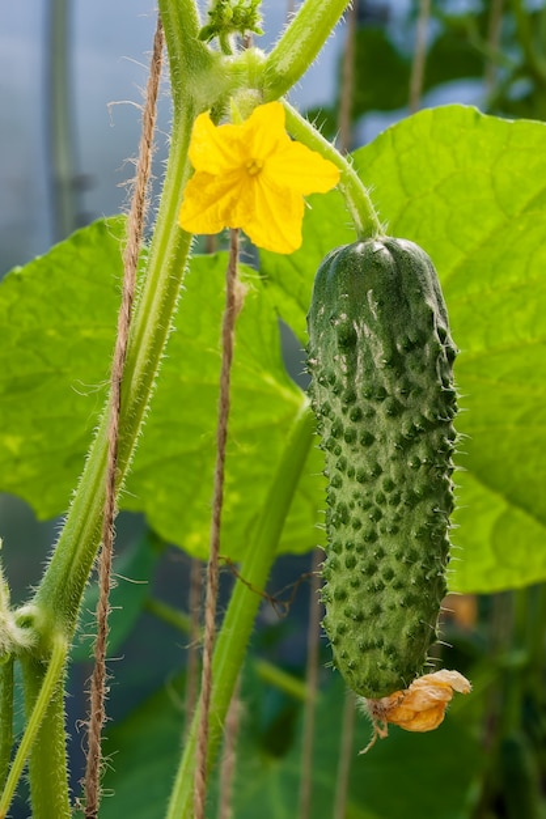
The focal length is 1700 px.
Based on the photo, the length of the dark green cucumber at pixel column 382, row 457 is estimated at 11.1 centimeters.
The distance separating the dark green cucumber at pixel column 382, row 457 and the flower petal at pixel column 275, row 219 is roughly 6.3 centimeters.
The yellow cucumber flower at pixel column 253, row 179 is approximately 3.2 centimeters in width.
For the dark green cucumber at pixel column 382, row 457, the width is 2.9 centimeters.
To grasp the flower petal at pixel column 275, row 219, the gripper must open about 1.4 centimeters.
